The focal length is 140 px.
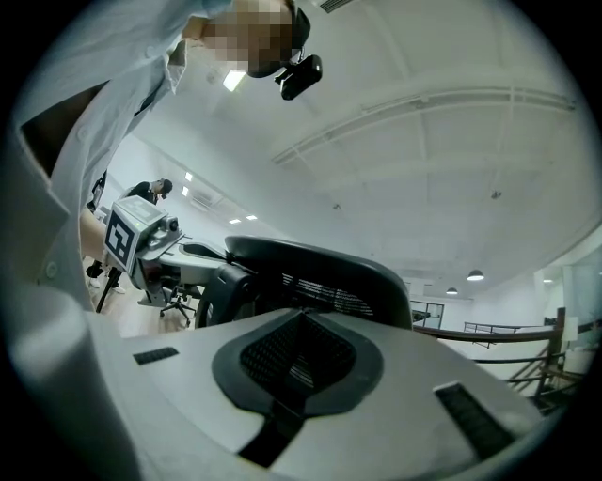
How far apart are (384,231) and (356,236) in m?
1.015

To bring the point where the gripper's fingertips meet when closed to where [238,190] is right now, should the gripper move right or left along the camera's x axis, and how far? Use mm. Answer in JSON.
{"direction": "left", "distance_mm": 1172}

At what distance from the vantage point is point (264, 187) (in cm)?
274.7

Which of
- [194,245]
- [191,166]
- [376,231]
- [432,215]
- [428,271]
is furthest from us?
[428,271]

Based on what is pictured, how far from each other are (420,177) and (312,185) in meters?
2.368

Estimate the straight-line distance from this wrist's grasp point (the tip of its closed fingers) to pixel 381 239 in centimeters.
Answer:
510.1

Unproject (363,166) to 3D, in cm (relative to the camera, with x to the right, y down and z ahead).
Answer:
(117.5, -137.1, 244.7)

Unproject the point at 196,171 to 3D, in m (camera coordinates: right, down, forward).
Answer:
(-1.728, -1.077, 1.860)

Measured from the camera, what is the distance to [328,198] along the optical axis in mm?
3682

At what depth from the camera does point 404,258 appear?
4998 millimetres

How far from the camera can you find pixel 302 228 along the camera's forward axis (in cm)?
357.7

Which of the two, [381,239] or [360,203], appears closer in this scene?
[360,203]

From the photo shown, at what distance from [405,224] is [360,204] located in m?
1.448

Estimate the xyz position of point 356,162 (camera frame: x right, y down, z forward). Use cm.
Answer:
(103.2, -142.1, 241.5)

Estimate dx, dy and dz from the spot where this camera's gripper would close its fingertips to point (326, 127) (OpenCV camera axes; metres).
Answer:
(0.370, -1.709, 1.687)

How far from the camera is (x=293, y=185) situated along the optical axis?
3191mm

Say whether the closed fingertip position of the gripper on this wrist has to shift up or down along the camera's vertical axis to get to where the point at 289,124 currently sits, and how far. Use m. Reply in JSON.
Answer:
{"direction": "up", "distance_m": 1.922}

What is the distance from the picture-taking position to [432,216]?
2772 millimetres

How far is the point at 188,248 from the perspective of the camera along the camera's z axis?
185 millimetres

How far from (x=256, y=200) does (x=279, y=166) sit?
930 millimetres

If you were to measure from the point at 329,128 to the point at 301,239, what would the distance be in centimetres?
252.5

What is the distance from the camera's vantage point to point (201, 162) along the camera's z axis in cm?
188.5

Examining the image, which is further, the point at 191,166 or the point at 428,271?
the point at 428,271

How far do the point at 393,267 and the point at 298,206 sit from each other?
5443 millimetres

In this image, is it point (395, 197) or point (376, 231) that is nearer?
point (395, 197)

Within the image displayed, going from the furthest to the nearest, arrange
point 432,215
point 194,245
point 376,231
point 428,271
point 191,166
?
point 428,271 > point 376,231 > point 432,215 > point 191,166 > point 194,245

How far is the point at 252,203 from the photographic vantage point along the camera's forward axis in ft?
8.675
